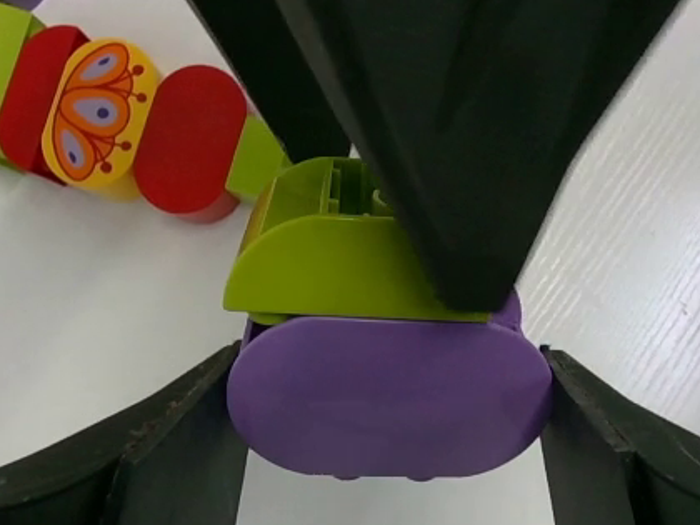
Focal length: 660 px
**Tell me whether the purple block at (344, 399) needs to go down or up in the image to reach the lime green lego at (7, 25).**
Up.

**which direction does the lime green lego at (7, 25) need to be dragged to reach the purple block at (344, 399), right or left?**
Right.

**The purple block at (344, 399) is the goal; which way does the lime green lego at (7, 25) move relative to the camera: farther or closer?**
Closer.

